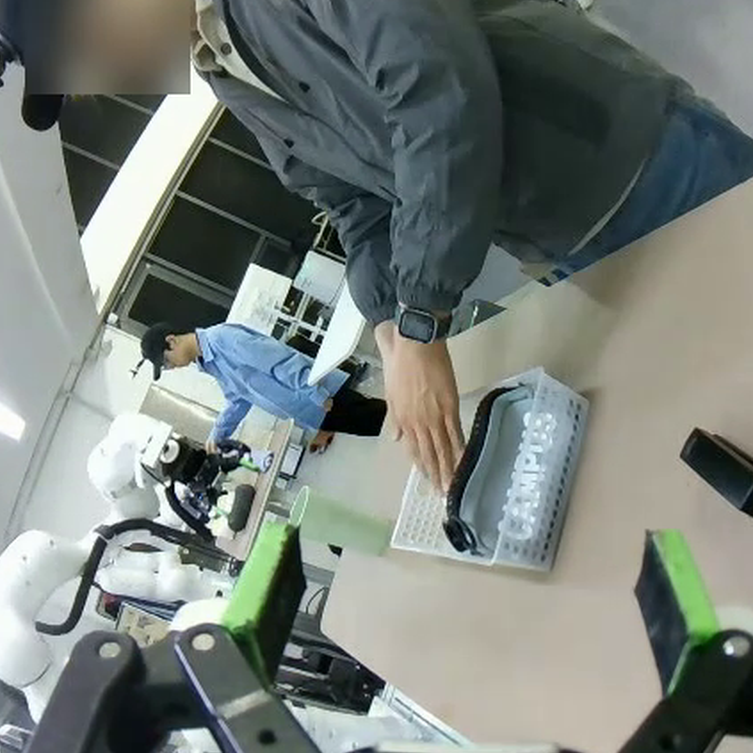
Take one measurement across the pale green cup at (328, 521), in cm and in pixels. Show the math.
Physical size ≈ 16.9 cm
Opposite edges: (292, 506), (386, 547)
Apparent size = √((386 - 292)² + (547 - 506)²) = 103 px
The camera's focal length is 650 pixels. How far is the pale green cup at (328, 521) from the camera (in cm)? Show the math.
Distance = focal length · physical size / apparent size = 650 · 16.9 / 103 = 106.7 cm
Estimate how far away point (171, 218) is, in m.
5.171
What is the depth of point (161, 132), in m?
4.971
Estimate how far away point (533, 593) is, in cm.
63.6
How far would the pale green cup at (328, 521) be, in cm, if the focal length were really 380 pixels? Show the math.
Distance = focal length · physical size / apparent size = 380 · 16.9 / 103 = 62.3 cm
